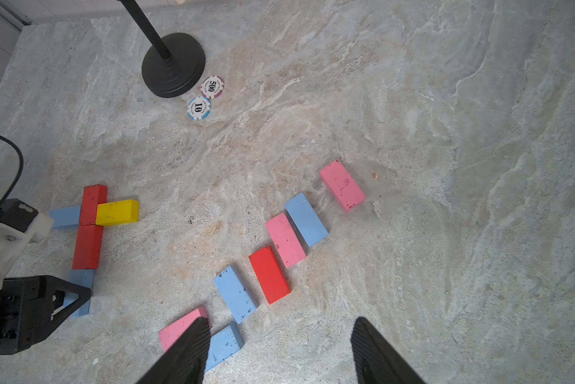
lateral move to align with the light blue block at pixel <310, 226>:
Right by 4 centimeters.
fingertips nearer the yellow block at pixel <120, 212> or the pink block at pixel <291, 251>:
The pink block.
the red block at pixel <263, 260> from gripper fingertips:
18 centimeters.
the light blue block at pixel <310, 226> forward offset from the gripper tips along the gripper's axis:
17 centimeters.
